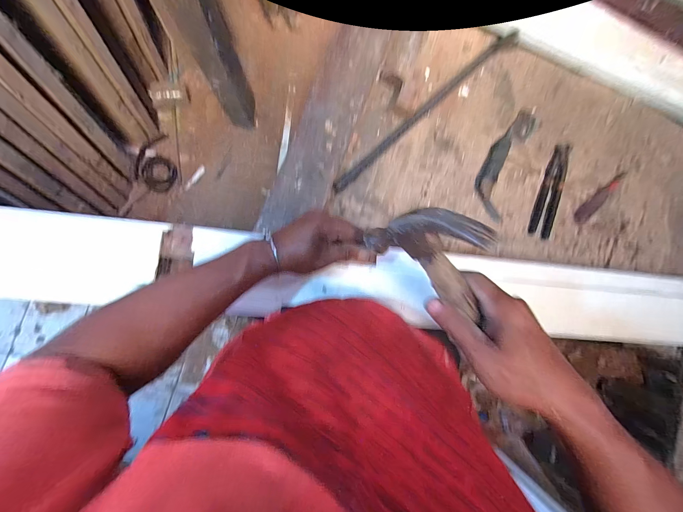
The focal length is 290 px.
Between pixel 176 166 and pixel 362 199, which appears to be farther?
pixel 176 166

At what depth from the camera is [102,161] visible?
3.180 feet

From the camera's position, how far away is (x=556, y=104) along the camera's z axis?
2.188ft

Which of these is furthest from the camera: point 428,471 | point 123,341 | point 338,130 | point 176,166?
point 176,166

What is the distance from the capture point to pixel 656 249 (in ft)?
2.192

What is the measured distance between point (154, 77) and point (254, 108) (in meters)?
0.377

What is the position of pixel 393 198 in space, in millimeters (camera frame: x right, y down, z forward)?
(105, -117, 595)

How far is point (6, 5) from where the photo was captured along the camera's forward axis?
0.616 metres

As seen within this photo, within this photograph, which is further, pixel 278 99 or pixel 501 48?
pixel 278 99

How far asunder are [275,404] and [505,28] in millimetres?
836

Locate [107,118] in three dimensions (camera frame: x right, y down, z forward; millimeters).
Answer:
(-753, -444, 944)

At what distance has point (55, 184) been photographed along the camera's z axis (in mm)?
840

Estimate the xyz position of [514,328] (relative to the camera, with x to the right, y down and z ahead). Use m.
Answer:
(0.144, 0.060, 0.245)

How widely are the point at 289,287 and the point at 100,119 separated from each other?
36.90 inches

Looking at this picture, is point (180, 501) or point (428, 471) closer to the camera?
point (180, 501)

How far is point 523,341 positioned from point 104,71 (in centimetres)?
121.3

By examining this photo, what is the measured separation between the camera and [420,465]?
0.639 ft

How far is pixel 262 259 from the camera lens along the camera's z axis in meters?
0.351

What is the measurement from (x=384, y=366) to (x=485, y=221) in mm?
479

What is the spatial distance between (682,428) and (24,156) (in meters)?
1.646

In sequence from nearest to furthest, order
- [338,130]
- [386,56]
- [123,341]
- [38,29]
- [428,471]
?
[428,471]
[123,341]
[338,130]
[386,56]
[38,29]

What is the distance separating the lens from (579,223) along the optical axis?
65.0 cm

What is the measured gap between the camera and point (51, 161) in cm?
80.2
